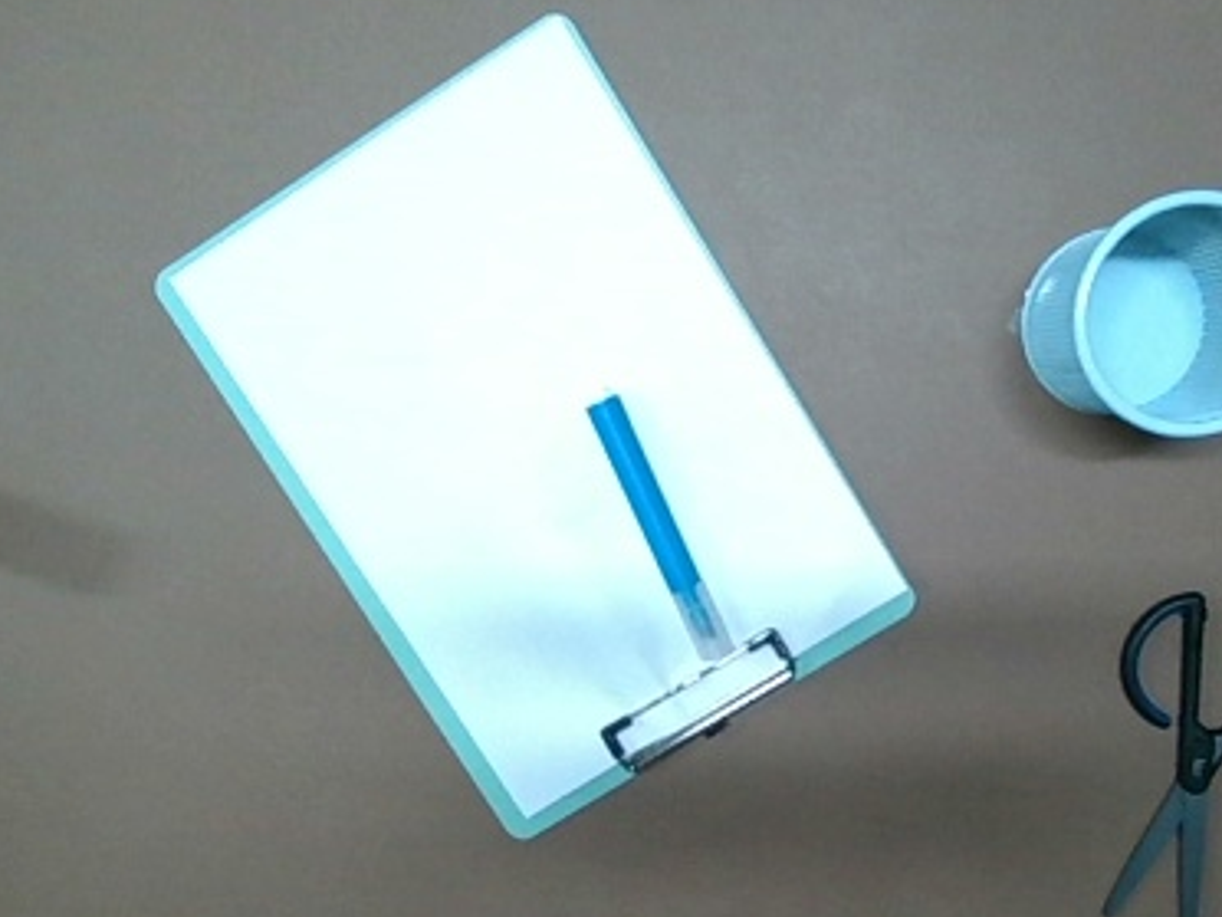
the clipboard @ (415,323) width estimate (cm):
22.2
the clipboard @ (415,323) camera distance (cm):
57.3
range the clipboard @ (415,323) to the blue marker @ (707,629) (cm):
19.1
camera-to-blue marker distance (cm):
58.4
